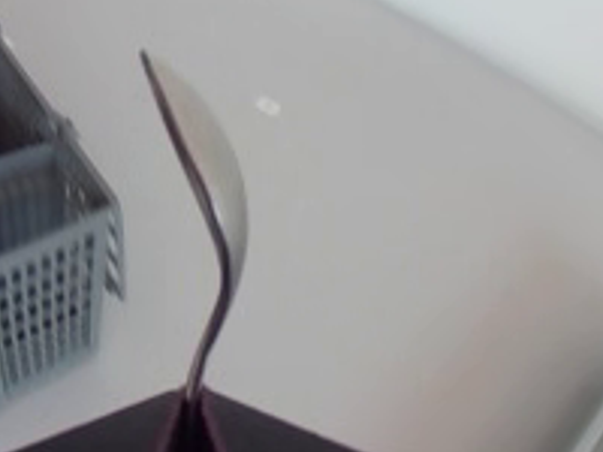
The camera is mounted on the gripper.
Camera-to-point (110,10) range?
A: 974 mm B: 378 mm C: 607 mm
C

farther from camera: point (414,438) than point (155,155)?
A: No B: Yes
A

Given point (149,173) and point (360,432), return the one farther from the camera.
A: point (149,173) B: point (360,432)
A

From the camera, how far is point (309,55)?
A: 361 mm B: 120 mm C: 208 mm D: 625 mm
D

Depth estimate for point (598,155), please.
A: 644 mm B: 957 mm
A

